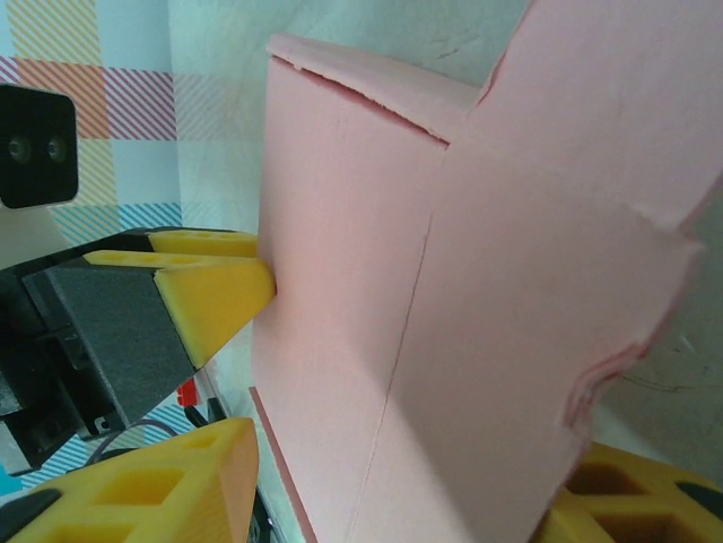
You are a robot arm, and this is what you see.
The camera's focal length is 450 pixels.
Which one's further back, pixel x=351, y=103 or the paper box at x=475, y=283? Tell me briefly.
It's pixel x=351, y=103.

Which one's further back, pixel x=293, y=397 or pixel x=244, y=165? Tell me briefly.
It's pixel x=244, y=165.

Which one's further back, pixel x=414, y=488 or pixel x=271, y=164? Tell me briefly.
It's pixel x=271, y=164.

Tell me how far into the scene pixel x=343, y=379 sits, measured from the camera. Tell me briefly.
4.5in or so.

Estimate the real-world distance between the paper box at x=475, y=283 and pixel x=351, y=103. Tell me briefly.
Roughly 2.0in.

